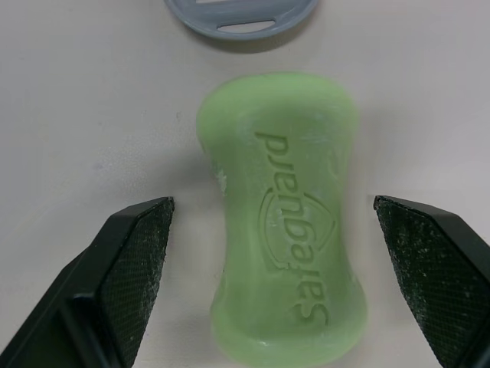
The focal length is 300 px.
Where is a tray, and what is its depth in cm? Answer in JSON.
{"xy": [241, 16], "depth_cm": 9.7}
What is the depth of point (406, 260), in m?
0.082
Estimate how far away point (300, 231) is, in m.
0.080
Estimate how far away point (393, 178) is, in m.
0.103
